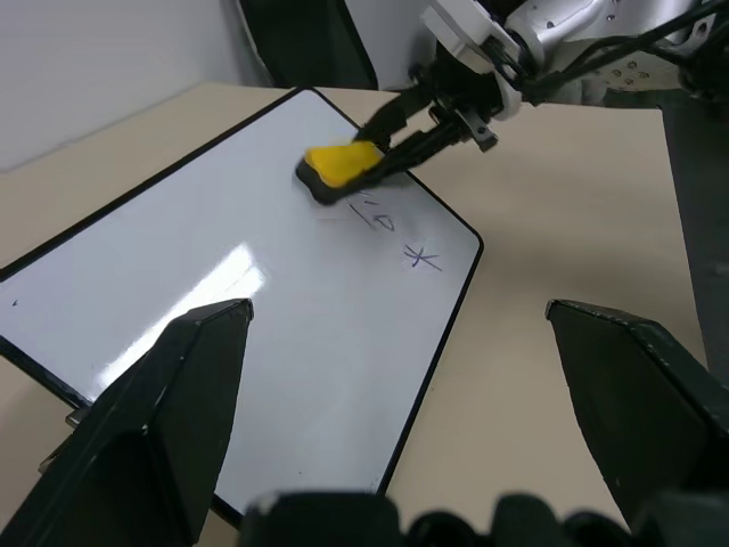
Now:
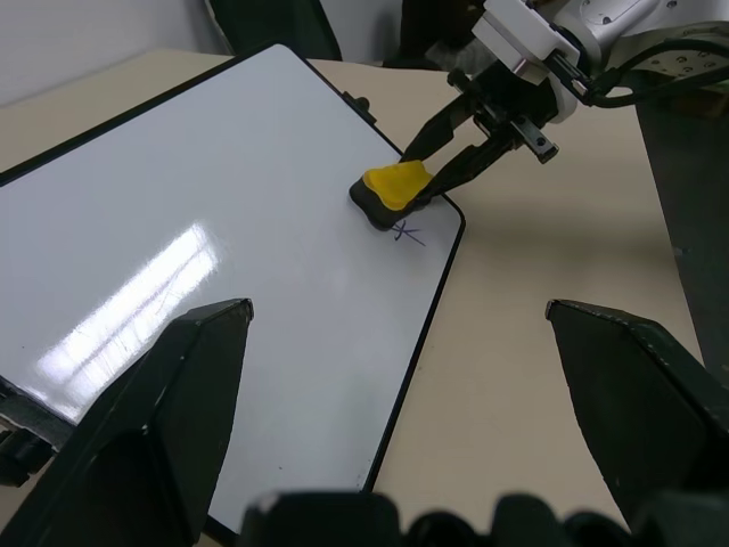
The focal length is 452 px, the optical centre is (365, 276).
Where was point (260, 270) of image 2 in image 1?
[288, 291]
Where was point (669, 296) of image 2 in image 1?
[685, 313]
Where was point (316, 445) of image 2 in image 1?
[335, 447]
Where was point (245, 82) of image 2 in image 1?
[277, 123]
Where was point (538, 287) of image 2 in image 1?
hidden
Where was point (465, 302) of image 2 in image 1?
[481, 319]
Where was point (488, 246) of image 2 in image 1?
[506, 265]
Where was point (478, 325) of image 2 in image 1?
[493, 340]
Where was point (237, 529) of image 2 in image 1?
hidden
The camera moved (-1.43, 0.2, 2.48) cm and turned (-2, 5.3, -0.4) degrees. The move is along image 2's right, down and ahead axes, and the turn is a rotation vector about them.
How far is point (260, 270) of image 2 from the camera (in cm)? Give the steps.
In image 1: (288, 291)
Lens distortion: small
With the camera's turn undone = (288, 291) rotated by (2, -5.3, 0.4) degrees = (244, 275)
Parallax in x = 244 − 260 = -16 px
Pixels from centre = 244 − 365 = -121 px
Depth = (focal length × move right − pixels from centre × move ahead) / parallax = (452 × (-1.43) − (-121) × 2.48) / (-16) = (-646.36 − (-300.08)) / (-16) = -346.28 / (-16) = 21.6 cm
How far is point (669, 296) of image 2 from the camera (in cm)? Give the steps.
In image 1: (685, 313)
Lens distortion: small
With the camera's turn undone = (685, 313) rotated by (2, -5.3, 0.4) degrees = (625, 297)
Parallax in x = 625 − 669 = -44 px
Pixels from centre = 625 − 365 = 260 px
Depth = (focal length × move right − pixels from centre × move ahead) / parallax = (452 × (-1.43) − 260 × 2.48) / (-44) = (-646.36 − 644.8) / (-44) = -1291.16 / (-44) = 29.3 cm
